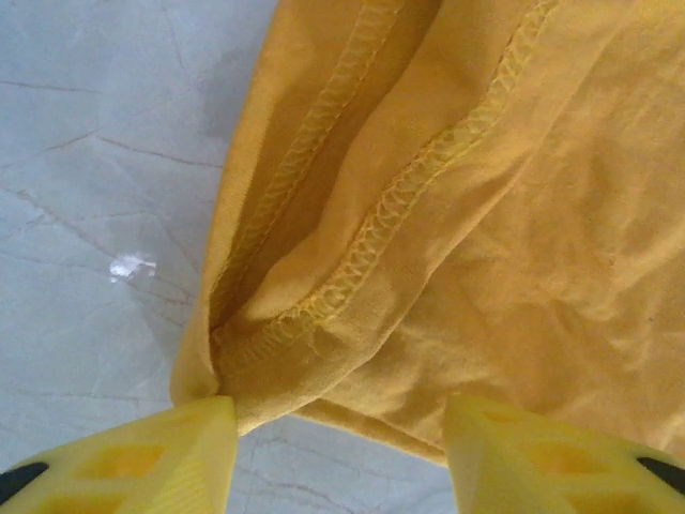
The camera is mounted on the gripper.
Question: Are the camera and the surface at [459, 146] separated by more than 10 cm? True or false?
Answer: False

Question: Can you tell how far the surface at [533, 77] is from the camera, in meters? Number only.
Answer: 0.079

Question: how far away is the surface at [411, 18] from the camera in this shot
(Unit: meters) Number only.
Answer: 0.081

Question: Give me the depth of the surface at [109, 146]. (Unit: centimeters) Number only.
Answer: 8.5

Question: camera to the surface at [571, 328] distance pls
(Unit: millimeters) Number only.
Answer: 113

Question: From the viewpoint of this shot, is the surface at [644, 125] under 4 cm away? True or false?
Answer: False

